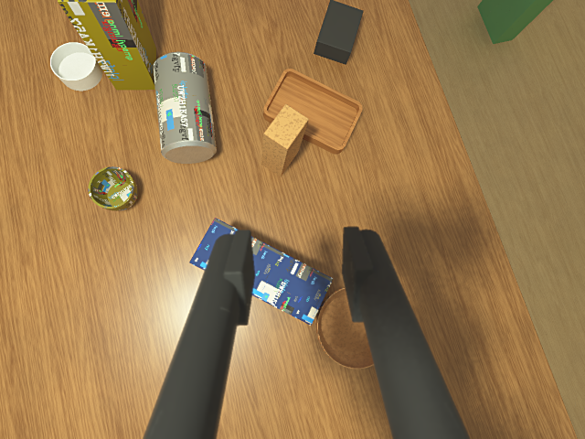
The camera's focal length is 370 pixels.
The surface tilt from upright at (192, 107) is 67°.
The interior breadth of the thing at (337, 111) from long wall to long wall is 0.07 m.
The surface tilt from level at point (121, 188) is 0°.
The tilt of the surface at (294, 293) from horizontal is 0°.
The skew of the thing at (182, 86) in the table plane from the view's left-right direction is 81°.
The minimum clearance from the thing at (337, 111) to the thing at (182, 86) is 0.07 m.
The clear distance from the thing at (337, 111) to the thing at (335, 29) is 0.05 m.
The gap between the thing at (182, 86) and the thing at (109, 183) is 0.04 m.
